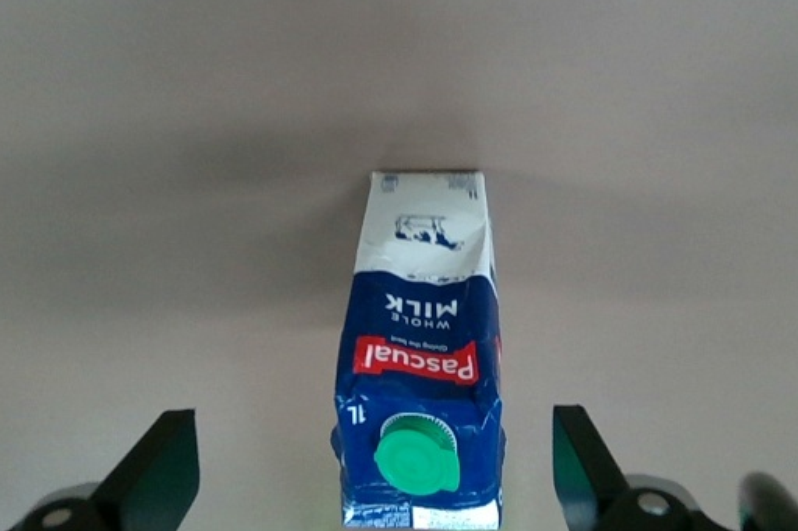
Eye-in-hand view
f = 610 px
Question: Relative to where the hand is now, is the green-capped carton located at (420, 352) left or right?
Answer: Pretty sure it's right.

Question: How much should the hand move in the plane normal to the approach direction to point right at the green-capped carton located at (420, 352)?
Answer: The gripper should go 1.4 cm to the right and 2.1 cm down.

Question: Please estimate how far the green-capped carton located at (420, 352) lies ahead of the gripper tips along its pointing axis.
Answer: Approx. 10.1 cm.

